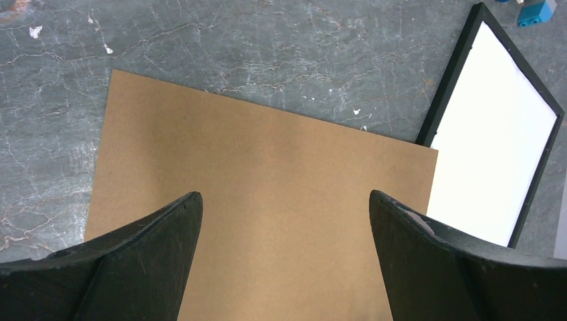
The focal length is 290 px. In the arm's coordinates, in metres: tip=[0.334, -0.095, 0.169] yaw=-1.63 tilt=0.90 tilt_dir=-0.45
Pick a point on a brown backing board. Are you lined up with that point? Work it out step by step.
Brown backing board: pixel (284, 170)
Spot straight below the gripper: (218, 169)
Offset right in the picture ≈ 0.074 m
Offset up in the picture ≈ -0.005 m
Picture right, in the arm's axes = (cos(yaw), sin(yaw)) = (cos(-1.63), sin(-1.63)) = (-0.059, -0.998)
Picture up, in the arm's axes = (-sin(yaw), cos(yaw)) = (0.998, -0.059)
Move = offset right × picture right + offset up × picture up = 0.074 × (-0.059, -0.998) + (-0.005) × (0.998, -0.059) = (-0.009, -0.074) m
Goal = tip + move = (0.334, -0.095) + (-0.009, -0.074) = (0.325, -0.169) m
Distance to move = √((-0.009)² + (-0.074)²) = 0.075 m
Lined up (within 0.02 m)? 0.075 ≥ 0.02, so no
